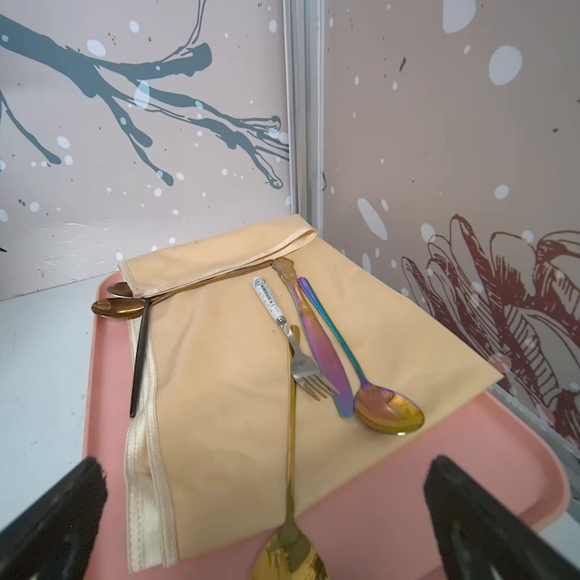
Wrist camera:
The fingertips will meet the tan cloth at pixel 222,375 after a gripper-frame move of 3.3 cm to the left, 9.2 cm down and 14.6 cm forward.
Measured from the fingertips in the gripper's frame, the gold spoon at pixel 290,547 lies 1.4 cm to the right, 10.0 cm down and 3.2 cm forward.
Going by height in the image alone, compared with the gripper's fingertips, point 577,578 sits lower.
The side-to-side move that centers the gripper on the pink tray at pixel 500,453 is 14.7 cm to the right.
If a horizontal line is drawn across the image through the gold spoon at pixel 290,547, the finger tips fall above it.
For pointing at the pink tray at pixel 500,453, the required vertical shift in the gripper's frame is down.
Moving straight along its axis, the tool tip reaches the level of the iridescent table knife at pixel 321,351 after 16.6 cm.
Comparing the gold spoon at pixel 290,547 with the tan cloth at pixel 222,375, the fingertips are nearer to the gold spoon.
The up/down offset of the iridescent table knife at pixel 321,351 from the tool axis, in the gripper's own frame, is 8.4 cm down.
